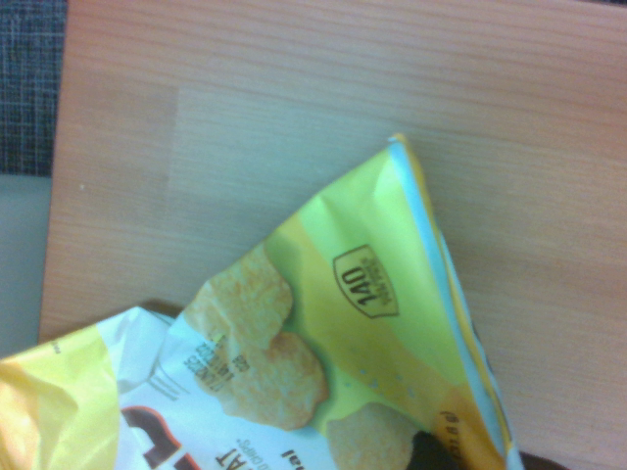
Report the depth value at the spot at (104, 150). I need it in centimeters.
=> It's about 17.5 centimeters away.
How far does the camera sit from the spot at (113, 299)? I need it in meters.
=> The camera is 0.183 meters from the spot at (113, 299).
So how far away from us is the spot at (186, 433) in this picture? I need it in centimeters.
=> Roughly 17.0 centimeters.
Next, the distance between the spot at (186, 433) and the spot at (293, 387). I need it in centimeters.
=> They're about 3.5 centimeters apart.
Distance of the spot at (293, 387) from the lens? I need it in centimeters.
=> I'd estimate 16.3 centimeters.
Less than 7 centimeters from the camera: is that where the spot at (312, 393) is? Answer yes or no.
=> No.
